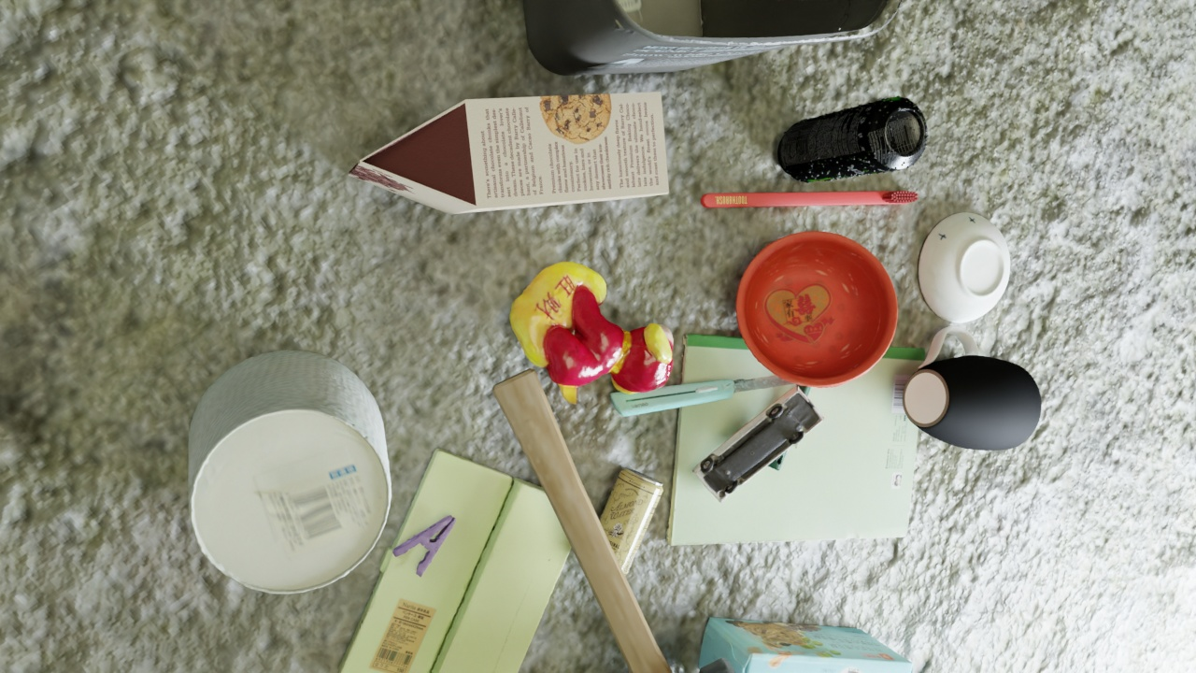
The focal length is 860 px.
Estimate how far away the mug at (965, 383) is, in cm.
77.6
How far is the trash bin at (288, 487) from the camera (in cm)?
54.2
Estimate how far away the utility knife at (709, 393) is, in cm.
71.0
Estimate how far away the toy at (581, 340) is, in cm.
65.7
